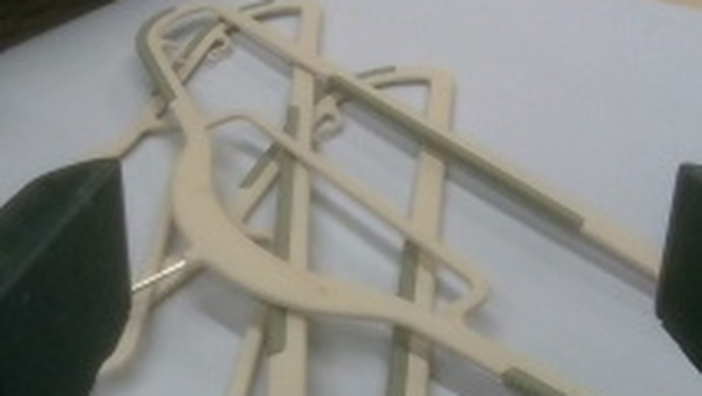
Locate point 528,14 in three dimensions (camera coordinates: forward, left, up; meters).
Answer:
(0.430, -0.107, 0.111)

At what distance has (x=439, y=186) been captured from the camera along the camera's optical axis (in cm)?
30.4

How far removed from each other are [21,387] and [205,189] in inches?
8.94

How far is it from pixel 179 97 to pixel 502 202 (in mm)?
164

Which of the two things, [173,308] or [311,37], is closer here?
[173,308]

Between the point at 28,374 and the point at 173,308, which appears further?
the point at 173,308

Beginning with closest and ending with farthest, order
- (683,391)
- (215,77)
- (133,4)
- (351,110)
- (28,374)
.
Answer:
(28,374) < (683,391) < (351,110) < (215,77) < (133,4)

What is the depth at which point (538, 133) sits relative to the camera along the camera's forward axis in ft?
1.09

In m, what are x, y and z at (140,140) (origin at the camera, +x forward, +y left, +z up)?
(0.344, 0.102, 0.028)

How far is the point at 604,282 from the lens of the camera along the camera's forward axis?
0.26m

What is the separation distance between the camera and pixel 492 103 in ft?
1.16

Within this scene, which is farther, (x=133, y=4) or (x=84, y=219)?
(x=133, y=4)

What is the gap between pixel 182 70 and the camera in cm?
39.1

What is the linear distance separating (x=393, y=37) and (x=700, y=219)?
0.34 metres

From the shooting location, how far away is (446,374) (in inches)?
9.17

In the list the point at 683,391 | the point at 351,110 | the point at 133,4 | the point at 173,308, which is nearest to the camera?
the point at 683,391

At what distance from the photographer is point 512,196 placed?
299mm

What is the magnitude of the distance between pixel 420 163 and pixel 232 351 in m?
0.12

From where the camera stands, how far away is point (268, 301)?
0.25 m

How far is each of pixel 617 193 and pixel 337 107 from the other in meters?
0.14

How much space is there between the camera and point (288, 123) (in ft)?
1.13

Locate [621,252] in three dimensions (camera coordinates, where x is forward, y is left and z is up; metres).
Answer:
(0.270, -0.100, -0.020)

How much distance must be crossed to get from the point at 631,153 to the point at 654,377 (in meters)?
0.12
